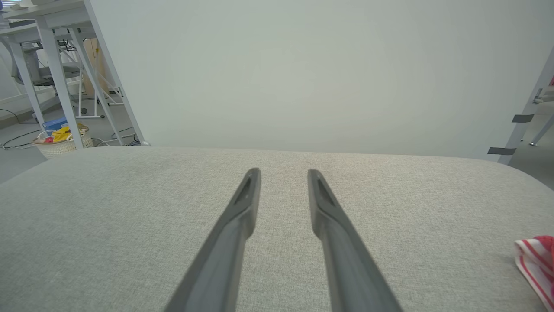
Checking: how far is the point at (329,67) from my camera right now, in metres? 0.542 m
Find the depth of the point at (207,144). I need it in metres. 0.762 m
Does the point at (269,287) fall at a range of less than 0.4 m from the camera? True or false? true
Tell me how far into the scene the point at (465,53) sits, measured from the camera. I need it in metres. 0.457 m
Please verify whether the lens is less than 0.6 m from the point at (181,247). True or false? true
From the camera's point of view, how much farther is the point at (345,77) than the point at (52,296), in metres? 0.340 m
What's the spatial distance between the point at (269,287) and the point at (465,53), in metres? 0.614 m
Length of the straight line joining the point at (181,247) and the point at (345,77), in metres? 0.516 m
